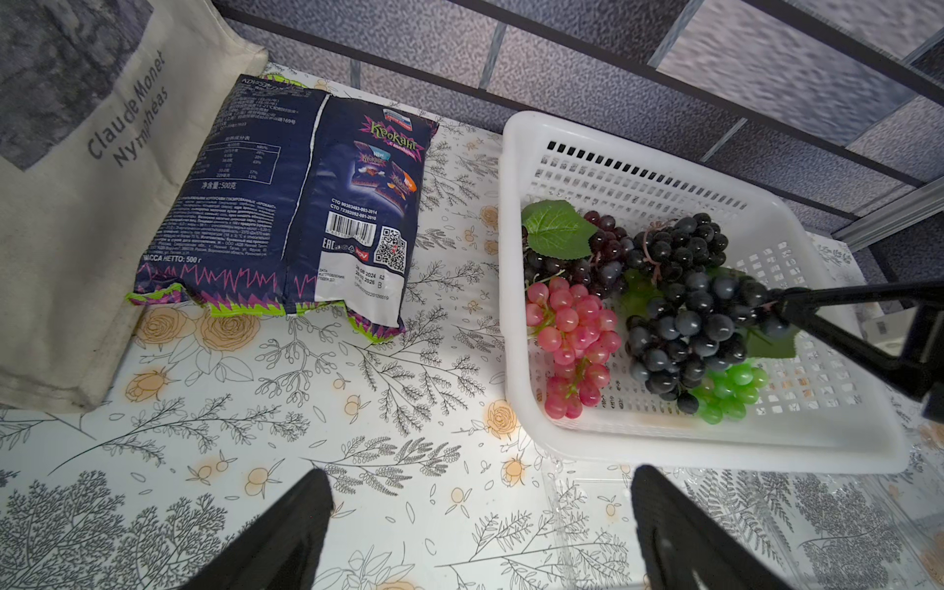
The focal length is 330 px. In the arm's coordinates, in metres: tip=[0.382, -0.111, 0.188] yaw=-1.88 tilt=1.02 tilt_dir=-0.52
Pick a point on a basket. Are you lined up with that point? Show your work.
Basket: pixel (821, 423)
Going straight down, the gripper lands at: (401, 488)
Gap right in the picture ≈ 0.369 m
Gap up in the picture ≈ 0.048 m
Picture right, in the arm's axes = (cos(yaw), sin(yaw)) = (cos(-1.88), sin(-1.88)) = (-0.304, -0.953)
Picture up, in the arm's axes = (-sin(yaw), cos(yaw)) = (0.953, -0.304)
Move = gap right × picture right + gap up × picture up = 0.369 × (-0.304, -0.953) + 0.048 × (0.953, -0.304) = (-0.066, -0.366) m
Target = tip + move = (0.382, -0.111) + (-0.066, -0.366) = (0.316, -0.477) m
Distance to move = √((-0.066)² + (-0.366)²) = 0.372 m
Lined up (within 0.02 m)? 0.372 ≥ 0.02, so no
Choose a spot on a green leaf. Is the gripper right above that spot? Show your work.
Green leaf: pixel (558, 230)
Going straight down, the gripper lands at: (401, 488)
Gap right in the picture ≈ 0.115 m
Gap up in the picture ≈ 0.195 m
Picture right, in the arm's axes = (cos(yaw), sin(yaw)) = (cos(-1.88), sin(-1.88)) = (-0.304, -0.953)
Picture up, in the arm's axes = (-sin(yaw), cos(yaw)) = (0.953, -0.304)
Move = gap right × picture right + gap up × picture up = 0.115 × (-0.304, -0.953) + 0.195 × (0.953, -0.304) = (0.151, -0.169) m
Target = tip + move = (0.382, -0.111) + (0.151, -0.169) = (0.533, -0.280) m
Distance to move = √(0.151² + (-0.169)²) = 0.227 m
Lined up (within 0.02 m)? 0.227 ≥ 0.02, so no
